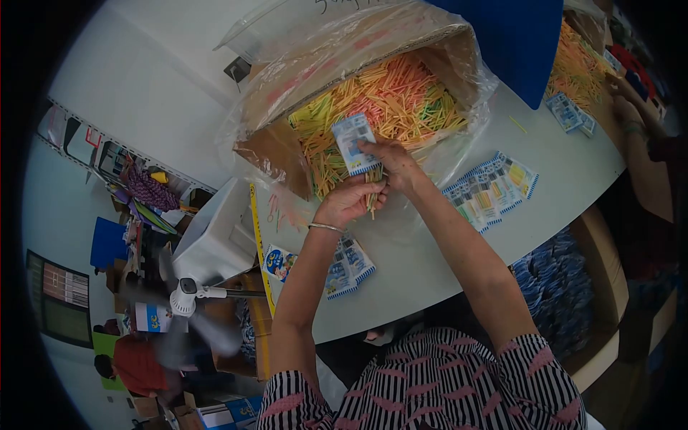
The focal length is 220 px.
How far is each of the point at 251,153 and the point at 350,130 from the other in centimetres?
17.5

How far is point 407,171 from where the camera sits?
31.4cm

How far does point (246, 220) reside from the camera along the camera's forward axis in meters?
0.82

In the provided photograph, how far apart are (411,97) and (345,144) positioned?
19.9 cm

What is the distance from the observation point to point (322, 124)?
1.623 ft

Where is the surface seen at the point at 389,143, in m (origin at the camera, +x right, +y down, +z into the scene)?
(0.049, -0.134, 0.348)

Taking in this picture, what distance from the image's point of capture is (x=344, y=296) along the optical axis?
394mm

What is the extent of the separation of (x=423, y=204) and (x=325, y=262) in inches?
7.12

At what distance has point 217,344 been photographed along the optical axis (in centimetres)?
48.6

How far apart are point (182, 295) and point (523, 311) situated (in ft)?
2.32

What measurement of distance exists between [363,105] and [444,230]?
0.34 m

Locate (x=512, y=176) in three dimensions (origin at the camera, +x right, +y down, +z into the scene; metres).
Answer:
(0.296, -0.093, 0.342)

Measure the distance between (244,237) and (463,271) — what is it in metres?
0.76

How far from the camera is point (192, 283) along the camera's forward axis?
17.74 inches

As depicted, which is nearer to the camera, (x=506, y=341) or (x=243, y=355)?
(x=506, y=341)

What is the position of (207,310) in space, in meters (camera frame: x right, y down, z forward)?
(-0.823, 0.467, 0.914)

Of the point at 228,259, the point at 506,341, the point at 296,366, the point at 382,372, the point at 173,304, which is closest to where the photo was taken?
the point at 506,341

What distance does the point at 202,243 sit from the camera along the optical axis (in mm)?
649

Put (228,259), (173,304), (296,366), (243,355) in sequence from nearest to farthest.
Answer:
1. (296,366)
2. (173,304)
3. (228,259)
4. (243,355)

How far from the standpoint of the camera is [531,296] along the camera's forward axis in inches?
16.83

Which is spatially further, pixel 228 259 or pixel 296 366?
pixel 228 259

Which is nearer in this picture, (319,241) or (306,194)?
(319,241)

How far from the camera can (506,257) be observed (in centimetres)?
57.2
